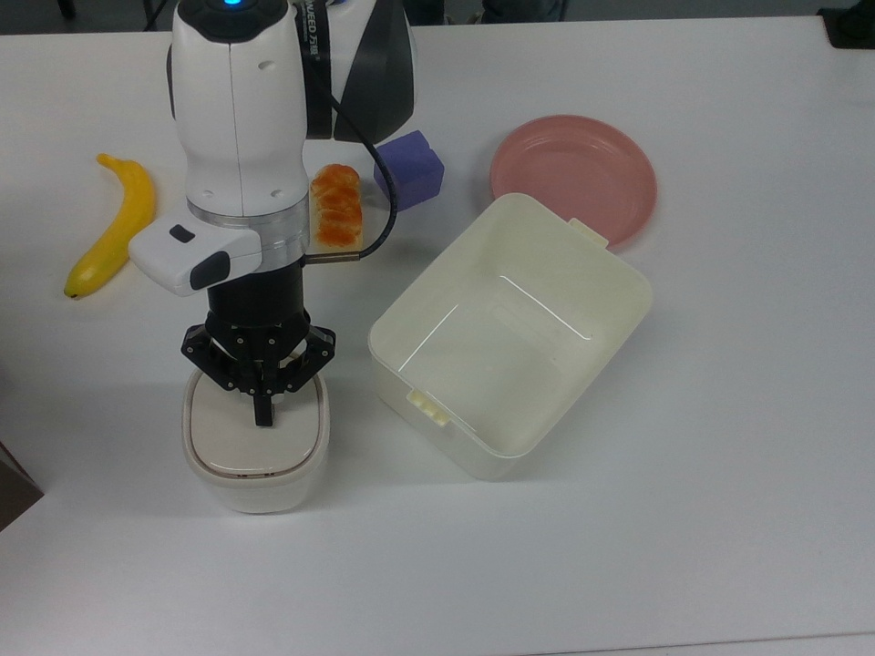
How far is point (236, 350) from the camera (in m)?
0.655
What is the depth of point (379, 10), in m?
0.591
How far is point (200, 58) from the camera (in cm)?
49.5
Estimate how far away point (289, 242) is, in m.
0.581
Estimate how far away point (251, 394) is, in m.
0.694
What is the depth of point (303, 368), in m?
0.675
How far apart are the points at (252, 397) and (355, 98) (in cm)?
26.9
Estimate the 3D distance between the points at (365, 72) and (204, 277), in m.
0.187
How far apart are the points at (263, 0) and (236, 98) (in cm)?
6.5
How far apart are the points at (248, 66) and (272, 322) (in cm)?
20.0
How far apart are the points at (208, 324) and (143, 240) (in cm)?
10.8
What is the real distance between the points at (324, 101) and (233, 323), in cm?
17.8
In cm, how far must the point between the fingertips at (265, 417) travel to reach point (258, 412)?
2.1
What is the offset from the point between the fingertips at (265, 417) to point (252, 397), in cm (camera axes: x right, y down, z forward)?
-0.9, -2.0, -2.4
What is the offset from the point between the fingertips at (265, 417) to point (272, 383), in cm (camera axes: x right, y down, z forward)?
1.0, -3.4, -4.2
